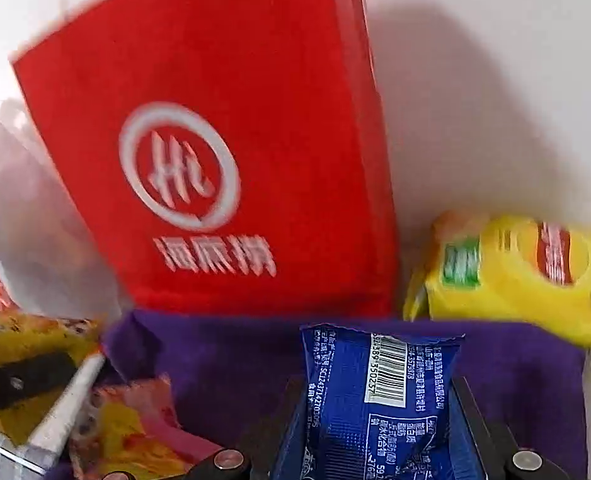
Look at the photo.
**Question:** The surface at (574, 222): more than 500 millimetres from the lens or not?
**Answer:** no

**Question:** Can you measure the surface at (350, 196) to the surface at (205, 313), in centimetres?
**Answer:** 16 centimetres

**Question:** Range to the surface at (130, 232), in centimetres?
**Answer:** 27 centimetres

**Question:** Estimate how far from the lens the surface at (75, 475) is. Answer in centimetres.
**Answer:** 20 centimetres

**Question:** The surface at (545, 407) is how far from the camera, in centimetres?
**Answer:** 17 centimetres

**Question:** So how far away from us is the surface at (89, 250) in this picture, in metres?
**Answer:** 0.33 metres

